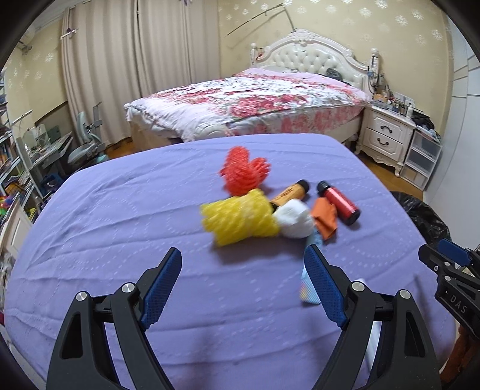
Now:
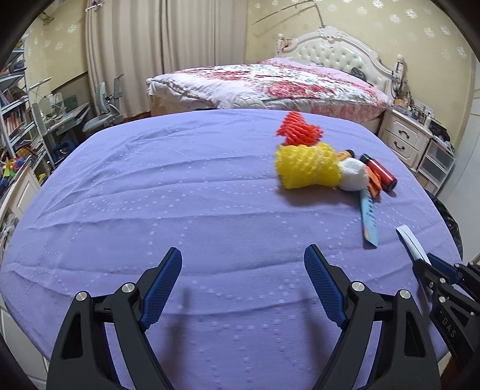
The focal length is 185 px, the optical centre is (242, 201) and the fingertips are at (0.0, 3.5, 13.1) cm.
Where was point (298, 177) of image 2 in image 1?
[224, 236]
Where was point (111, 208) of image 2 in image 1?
[78, 266]
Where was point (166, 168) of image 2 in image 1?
[118, 224]
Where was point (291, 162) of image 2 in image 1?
[214, 223]
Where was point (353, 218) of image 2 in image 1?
[294, 271]
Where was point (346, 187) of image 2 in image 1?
[288, 235]
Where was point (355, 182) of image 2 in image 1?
[297, 231]
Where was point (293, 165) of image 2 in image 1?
[216, 225]
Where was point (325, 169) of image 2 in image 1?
[255, 224]
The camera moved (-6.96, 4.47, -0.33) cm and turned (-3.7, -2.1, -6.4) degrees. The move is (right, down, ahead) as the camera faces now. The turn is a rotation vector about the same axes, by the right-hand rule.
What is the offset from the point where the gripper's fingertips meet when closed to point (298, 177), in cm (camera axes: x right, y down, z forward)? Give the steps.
Same point in image 1: (224, 236)
Lens distortion: small
Corrected for the turn = (224, 236) rotated by (3.7, 2.1, 6.4) degrees = (228, 222)
Parallax in x = 228 - 298 = -70 px
Pixels from centre = 228 - 242 = -14 px
Depth = (focal length × move right - pixels from centre × move ahead) / parallax = (185 × (-6.96) - (-14) × (-0.33)) / (-70) = (-1287.6 - 4.62) / (-70) = -1292.22 / (-70) = 18.5 cm
Right of the camera ≈ 5.8 cm
Down from the camera ≈ -2.5 cm
From the fingertips = (right, down, depth) - fingertips = (5.8, -2.5, 18.5) - (0.0, 3.5, 13.1) = (5.8, -6.0, 5.4) cm
Between the fingers? no
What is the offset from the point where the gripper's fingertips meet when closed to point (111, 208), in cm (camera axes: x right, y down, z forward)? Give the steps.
Same point in image 1: (78, 266)
Lens distortion: too large to triangulate
Depth ≈ 17.8 cm
Right of the camera ≈ -15.6 cm
Down from the camera ≈ 0.8 cm
From the fingertips = (right, down, depth) - fingertips = (-15.6, 0.8, 17.8) - (0.0, 3.5, 13.1) = (-15.6, -2.7, 4.7) cm
Between the fingers? no
